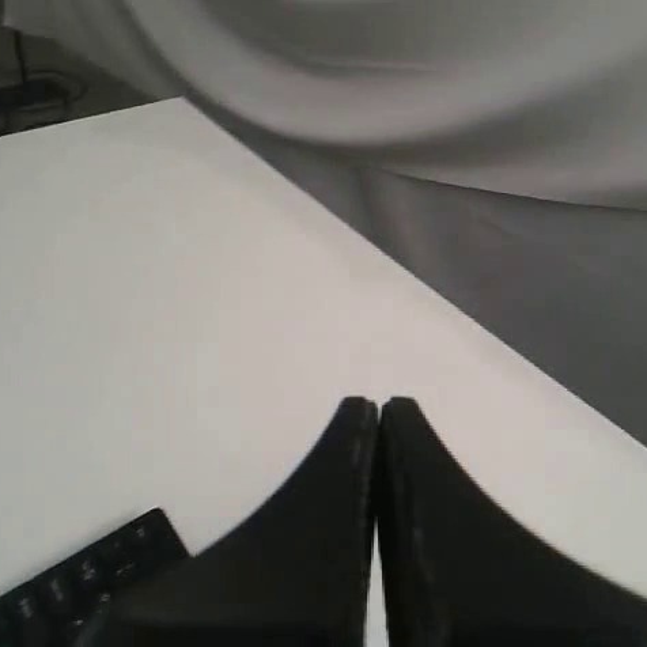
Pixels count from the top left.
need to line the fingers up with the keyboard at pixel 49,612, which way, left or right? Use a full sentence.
For alignment with the keyboard at pixel 49,612, the direction of travel is left.
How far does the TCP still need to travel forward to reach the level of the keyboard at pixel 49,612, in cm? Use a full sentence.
Along where the gripper points, the separation between its tips and the keyboard at pixel 49,612 is 22.4 centimetres.
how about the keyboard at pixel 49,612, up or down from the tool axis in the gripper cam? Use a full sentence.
To be aimed dead at the keyboard at pixel 49,612, I should move in my camera view down.
